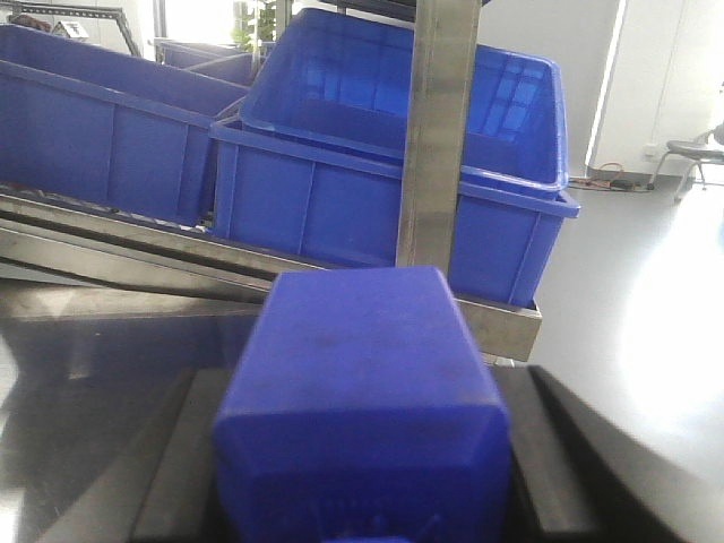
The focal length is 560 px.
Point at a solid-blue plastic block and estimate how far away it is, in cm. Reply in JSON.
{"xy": [362, 338], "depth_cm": 9.0}
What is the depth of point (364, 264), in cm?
72.7
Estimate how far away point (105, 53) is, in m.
0.933
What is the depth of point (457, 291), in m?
0.722
